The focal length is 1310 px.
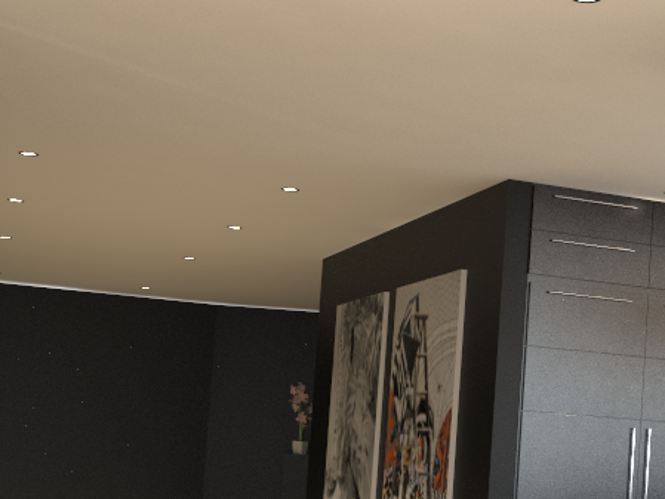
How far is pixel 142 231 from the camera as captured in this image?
9.80 meters

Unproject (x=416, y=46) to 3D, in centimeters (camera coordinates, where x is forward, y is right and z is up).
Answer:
(479, 31, 72)

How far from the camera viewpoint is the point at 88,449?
14.2m

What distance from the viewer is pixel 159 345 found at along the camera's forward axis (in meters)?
14.5

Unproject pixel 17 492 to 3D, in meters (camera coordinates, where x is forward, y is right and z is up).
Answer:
(13.92, -3.28, -2.55)

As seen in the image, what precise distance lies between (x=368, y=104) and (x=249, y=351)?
363 inches

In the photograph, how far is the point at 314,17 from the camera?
15.0 feet

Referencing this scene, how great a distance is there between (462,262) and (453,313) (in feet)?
0.96

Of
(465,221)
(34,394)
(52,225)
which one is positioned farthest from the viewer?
(34,394)

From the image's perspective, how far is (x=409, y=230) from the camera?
330 inches

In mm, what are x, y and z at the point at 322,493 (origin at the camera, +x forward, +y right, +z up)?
(9713, -83, -1822)

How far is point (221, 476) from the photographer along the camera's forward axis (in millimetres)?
14439

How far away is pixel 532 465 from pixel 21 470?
28.0 feet

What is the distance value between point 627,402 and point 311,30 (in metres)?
3.13

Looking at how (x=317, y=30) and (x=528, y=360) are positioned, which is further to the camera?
(x=528, y=360)

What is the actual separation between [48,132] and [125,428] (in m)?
7.97

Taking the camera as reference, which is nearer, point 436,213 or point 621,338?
point 621,338

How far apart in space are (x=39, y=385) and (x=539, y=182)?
27.9 feet

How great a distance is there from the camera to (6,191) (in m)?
8.59

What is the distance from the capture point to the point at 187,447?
14.4 metres

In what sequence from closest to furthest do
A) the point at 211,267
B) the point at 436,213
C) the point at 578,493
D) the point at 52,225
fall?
1. the point at 578,493
2. the point at 436,213
3. the point at 52,225
4. the point at 211,267

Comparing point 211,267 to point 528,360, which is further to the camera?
point 211,267

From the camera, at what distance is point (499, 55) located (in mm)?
4798
